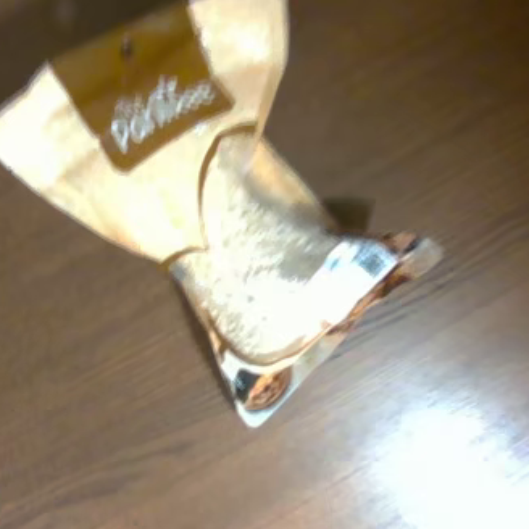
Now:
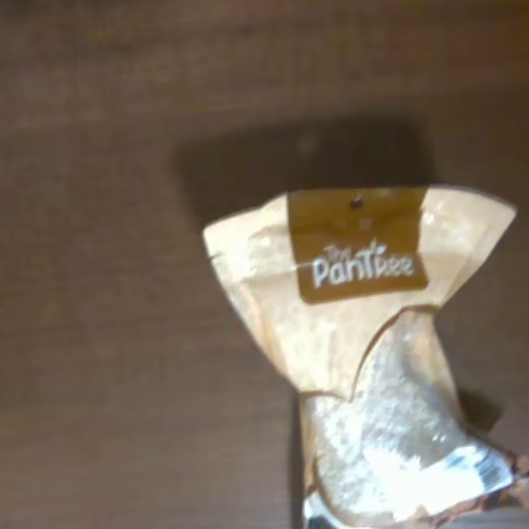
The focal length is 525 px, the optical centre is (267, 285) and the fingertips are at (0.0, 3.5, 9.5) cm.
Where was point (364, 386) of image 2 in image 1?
[223, 231]
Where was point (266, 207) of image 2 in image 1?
[36, 87]
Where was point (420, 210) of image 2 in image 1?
[195, 31]
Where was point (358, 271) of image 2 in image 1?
[158, 117]
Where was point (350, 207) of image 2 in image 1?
[123, 56]
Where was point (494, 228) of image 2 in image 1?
[277, 19]
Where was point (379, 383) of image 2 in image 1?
[240, 223]
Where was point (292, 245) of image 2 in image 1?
[84, 119]
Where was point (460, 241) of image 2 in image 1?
[251, 48]
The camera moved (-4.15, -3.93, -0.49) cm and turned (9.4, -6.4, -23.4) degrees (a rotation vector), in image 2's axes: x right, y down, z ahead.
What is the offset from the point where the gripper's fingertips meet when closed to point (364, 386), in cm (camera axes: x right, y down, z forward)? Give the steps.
In image 1: (223, 231)
Lens distortion: small
With the camera's turn undone = (223, 231) rotated by (-9.4, 6.4, 23.4) degrees = (288, 314)
Disparity in x = 288 - 364 = -76 px
Pixels from centre = 288 - 267 = 21 px
Depth = (focal length · move right - pixels from centre · move ahead) / disparity = (525 · (-4.15) - 21 · (-0.49)) / (-76) = (-2178.75 - (-10.29)) / (-76) = -2168.46 / (-76) = 28.5 cm
Right of the camera = (x - centre x) · depth / focal length = (364 - 267) · 28.5 / 525 = 5.3 cm
Down from the camera = (y - centre y) · depth / focal length = (386 - 285) · 28.5 / 525 = 5.5 cm
Offset = (right, down, depth) - fingertips = (5.3, 5.5, 28.5) - (0.0, 3.5, 9.5) = (5.3, 2.0, 19.0) cm
Would closing now pinch that exact spot? no
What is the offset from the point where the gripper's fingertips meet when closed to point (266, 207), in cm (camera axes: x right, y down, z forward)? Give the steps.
In image 1: (36, 87)
Lens distortion: small
With the camera's turn undone = (36, 87) rotated by (-9.4, 6.4, 23.4) degrees = (183, 127)
Disparity in x = 183 - 266 = -83 px
Pixels from centre = 183 - 267 = -84 px
Depth = (focal length · move right - pixels from centre · move ahead) / disparity = (525 · (-4.15) - (-84) · (-0.49)) / (-83) = (-2178.75 - 41.16) / (-83) = -2219.91 / (-83) = 26.7 cm
Right of the camera = (x - centre x) · depth / focal length = (266 - 267) · 26.7 / 525 = -0.1 cm
Down from the camera = (y - centre y) · depth / focal length = (207 - 285) · 26.7 / 525 = -4.0 cm
Offset = (right, down, depth) - fingertips = (-0.1, -4.0, 26.7) - (0.0, 3.5, 9.5) = (-0.1, -7.5, 17.2) cm
Would closing now pinch that exact spot? no
